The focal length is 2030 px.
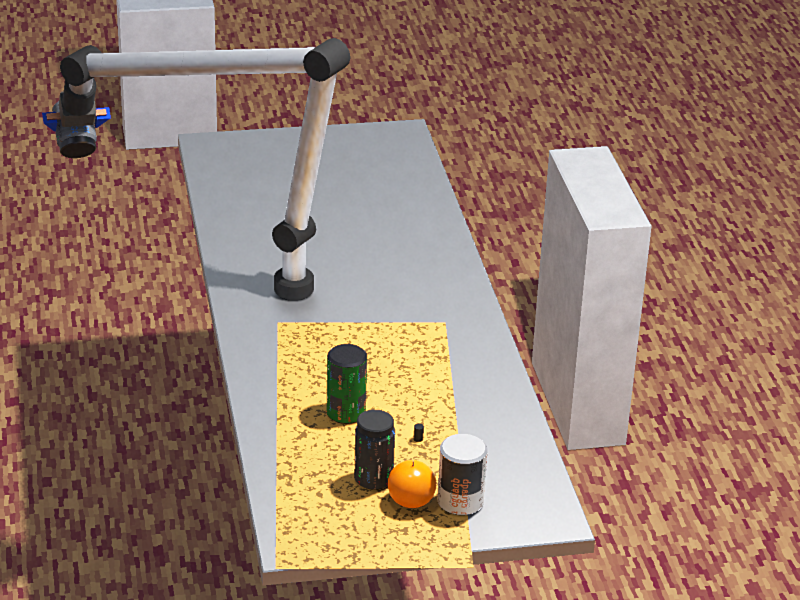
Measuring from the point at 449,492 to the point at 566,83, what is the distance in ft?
10.568

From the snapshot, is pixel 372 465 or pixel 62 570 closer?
pixel 372 465

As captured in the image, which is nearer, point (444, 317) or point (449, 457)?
point (449, 457)

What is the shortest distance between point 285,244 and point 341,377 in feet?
1.283

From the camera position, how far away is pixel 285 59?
340.1 centimetres

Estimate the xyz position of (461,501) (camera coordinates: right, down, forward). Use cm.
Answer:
(9.6, 31.3, 314.8)

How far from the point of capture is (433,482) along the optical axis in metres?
3.156

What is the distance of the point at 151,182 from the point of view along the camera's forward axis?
5613 mm

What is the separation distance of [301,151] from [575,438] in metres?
1.404

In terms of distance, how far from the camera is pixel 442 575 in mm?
4283

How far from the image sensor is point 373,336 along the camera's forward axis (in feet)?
11.725

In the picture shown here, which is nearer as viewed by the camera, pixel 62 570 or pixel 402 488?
pixel 402 488

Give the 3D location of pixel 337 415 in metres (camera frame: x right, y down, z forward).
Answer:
(-0.103, 0.191, 3.347)

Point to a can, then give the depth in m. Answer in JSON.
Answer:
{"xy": [346, 383], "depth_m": 3.307}

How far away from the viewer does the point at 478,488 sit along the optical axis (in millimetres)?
3147

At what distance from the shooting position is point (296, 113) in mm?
5975

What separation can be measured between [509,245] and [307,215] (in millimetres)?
1872

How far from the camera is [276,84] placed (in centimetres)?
612.4
